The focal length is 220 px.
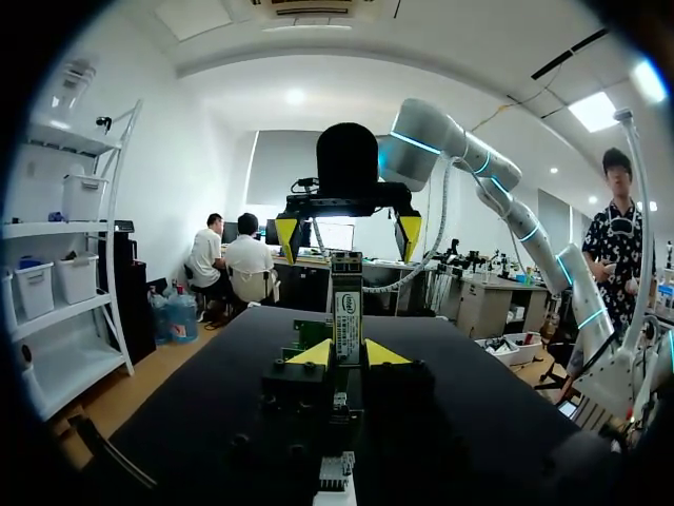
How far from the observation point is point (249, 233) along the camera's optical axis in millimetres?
2028

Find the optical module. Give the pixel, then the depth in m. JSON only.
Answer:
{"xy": [347, 300], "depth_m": 0.111}

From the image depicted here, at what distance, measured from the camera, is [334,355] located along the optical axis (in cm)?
10.5

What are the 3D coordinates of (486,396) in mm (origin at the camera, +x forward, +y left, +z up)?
(289, -255, -256)

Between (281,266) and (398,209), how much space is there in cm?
255.7

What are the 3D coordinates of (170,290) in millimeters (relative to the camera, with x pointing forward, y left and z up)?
(1552, 1639, -299)

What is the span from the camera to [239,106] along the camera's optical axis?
215.9 cm

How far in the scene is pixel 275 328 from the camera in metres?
0.551

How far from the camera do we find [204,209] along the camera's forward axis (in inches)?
97.31

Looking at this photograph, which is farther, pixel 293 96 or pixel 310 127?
pixel 310 127

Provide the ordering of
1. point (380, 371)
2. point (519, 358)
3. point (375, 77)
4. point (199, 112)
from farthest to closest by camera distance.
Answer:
point (199, 112) > point (375, 77) > point (519, 358) > point (380, 371)

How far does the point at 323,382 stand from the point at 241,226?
7.301ft

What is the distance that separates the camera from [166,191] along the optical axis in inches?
66.87

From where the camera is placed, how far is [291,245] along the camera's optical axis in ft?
0.629

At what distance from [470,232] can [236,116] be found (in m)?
3.839

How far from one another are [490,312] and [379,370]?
2102 millimetres

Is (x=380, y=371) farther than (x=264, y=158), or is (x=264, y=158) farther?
(x=264, y=158)

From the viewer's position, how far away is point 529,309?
172.7 centimetres
